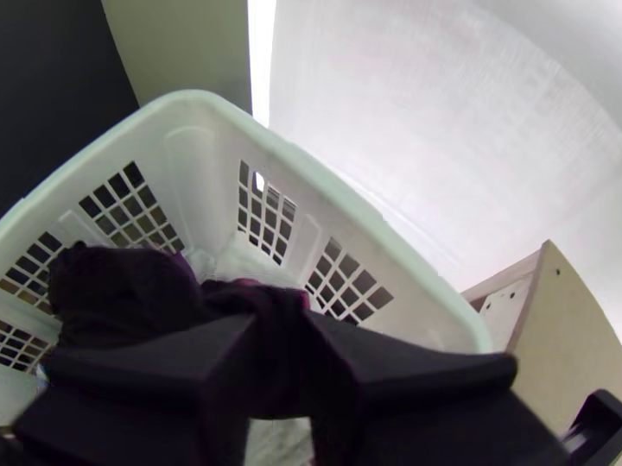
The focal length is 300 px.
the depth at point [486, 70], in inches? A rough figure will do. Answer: approx. 8 inches
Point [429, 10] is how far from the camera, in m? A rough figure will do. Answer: approx. 0.20 metres
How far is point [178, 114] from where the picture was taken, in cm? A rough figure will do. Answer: approx. 28 centimetres
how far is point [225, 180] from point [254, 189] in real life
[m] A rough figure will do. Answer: approx. 0.05 metres
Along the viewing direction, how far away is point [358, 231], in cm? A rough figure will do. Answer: approx. 24 centimetres
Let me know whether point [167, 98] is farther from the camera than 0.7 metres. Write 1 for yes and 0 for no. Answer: 0
